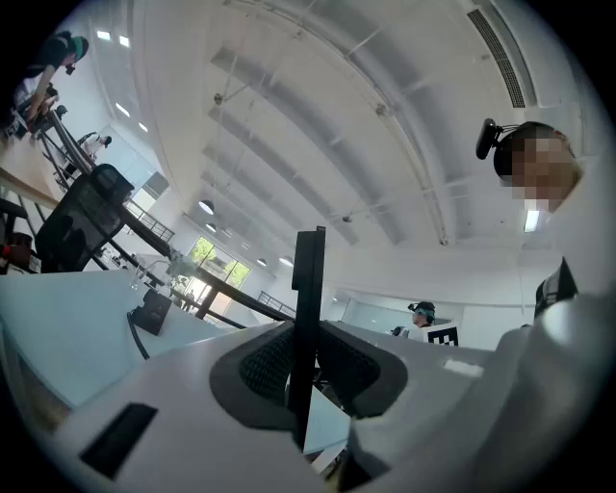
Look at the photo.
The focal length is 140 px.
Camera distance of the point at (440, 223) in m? ~2.10 m.
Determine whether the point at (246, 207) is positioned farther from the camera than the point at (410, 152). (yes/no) Yes.
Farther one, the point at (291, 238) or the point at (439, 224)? The point at (291, 238).
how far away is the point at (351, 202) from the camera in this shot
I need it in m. ~3.19 m.
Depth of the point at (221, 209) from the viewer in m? ~5.67 m.
